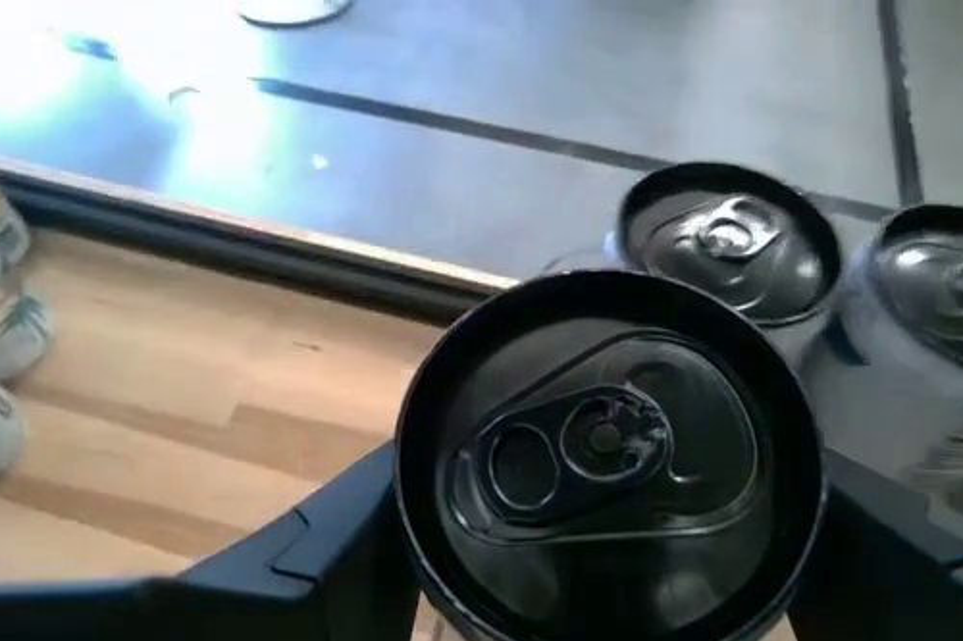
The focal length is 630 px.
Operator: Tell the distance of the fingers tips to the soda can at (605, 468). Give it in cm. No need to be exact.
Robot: 3
